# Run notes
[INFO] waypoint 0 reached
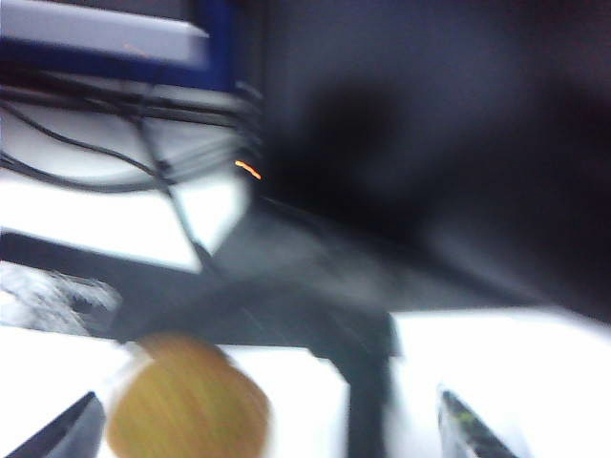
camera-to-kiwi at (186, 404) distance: 17 cm
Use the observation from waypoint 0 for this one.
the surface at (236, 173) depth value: 32 cm
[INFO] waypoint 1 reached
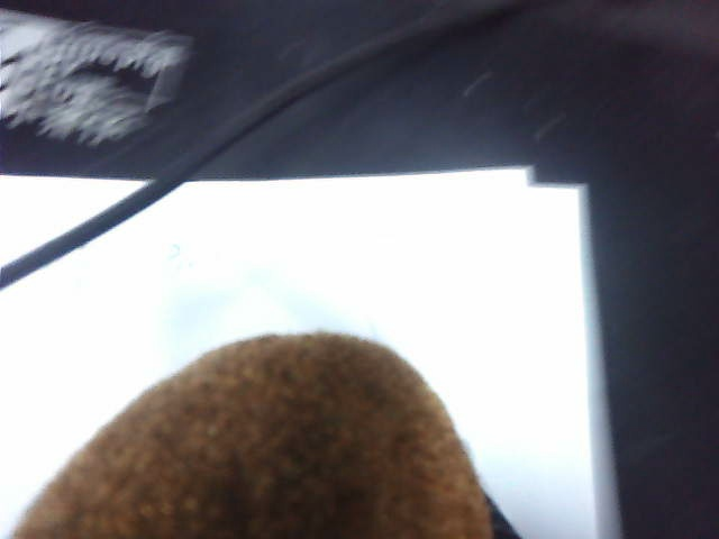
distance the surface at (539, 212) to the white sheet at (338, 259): 5 cm
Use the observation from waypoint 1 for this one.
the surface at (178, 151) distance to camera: 13 cm
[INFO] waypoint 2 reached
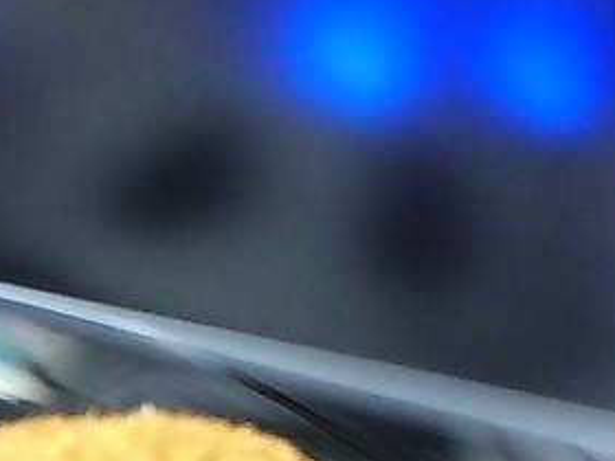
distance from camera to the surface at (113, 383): 52 cm
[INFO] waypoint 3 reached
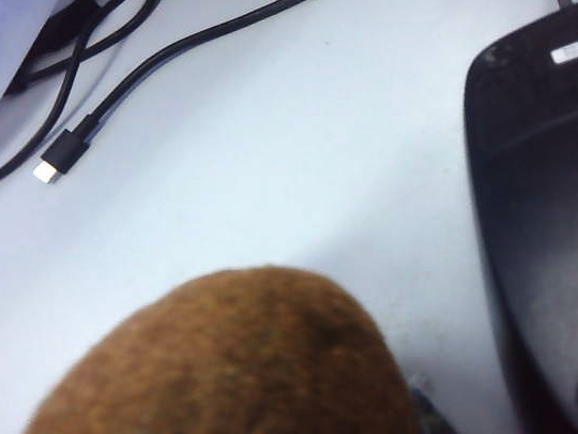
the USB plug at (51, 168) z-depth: 21 cm
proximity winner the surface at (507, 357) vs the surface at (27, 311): The surface at (507, 357)
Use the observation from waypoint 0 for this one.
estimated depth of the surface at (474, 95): 17 cm
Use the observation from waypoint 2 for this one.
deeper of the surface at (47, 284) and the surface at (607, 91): The surface at (47, 284)
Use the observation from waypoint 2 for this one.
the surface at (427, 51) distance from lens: 28 cm
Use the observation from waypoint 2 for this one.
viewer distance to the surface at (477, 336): 35 cm
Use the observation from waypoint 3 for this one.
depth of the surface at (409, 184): 12 cm
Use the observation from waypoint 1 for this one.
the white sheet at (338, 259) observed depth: 12 cm
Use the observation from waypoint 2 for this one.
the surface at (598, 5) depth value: 26 cm
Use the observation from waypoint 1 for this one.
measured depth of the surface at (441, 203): 12 cm
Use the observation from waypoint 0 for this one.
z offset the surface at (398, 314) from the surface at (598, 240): 4 cm
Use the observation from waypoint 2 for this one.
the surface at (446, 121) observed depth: 30 cm
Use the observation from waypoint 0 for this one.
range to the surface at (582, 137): 18 cm
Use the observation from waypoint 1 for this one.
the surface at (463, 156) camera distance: 12 cm
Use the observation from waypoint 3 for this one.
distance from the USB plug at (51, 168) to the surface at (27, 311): 6 cm
